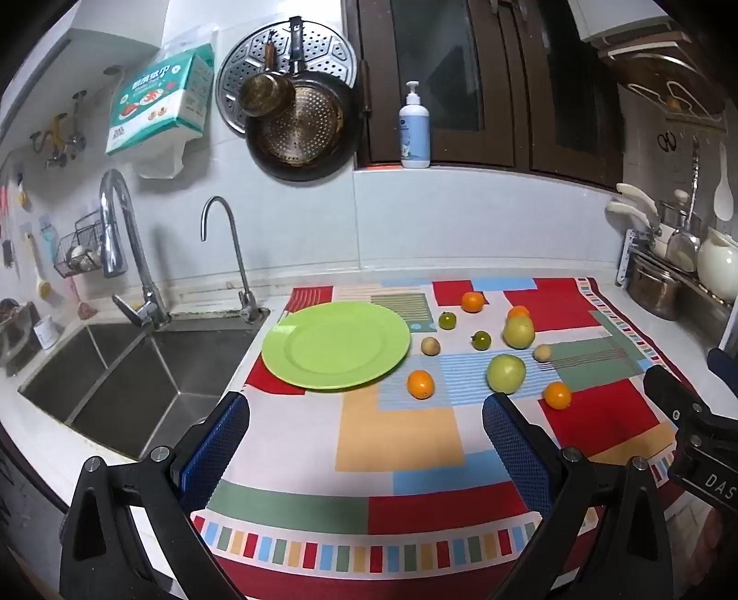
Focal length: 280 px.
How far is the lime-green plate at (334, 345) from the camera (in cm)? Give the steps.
True span ≈ 21.6 cm
Opposite edges: (262, 351), (410, 340)
Span in pixels = sqrt((410 - 262)^2 + (351 - 340)^2) = 148 px
Distance = focal length * true span / span in pixels = 280 * 21.6 / 148 = 40.9 cm
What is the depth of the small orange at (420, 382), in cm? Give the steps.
True span ≈ 3.5 cm
Opposite edges: (420, 369), (420, 399)
Span in pixels = 399 - 369 = 30 px
Distance = focal length * true span / span in pixels = 280 * 3.5 / 30 = 32.7 cm
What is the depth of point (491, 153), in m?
0.523
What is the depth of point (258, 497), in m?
0.214
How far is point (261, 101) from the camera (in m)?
0.344
